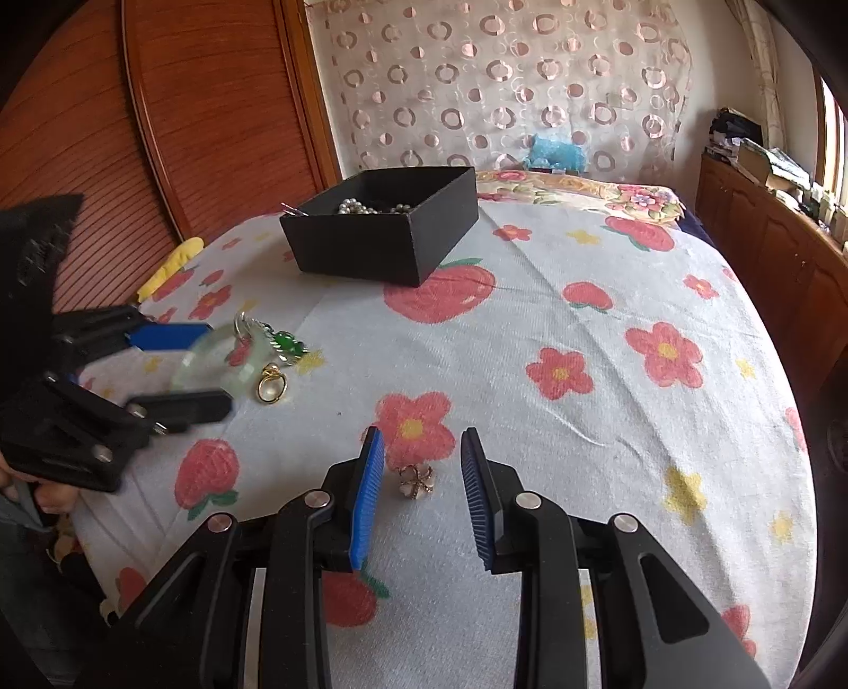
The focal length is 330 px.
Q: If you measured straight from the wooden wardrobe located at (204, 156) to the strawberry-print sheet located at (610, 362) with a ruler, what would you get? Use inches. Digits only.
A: 45.1
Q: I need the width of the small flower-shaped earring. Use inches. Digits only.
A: 0.5
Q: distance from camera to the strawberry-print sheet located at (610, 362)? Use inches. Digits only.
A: 6.2
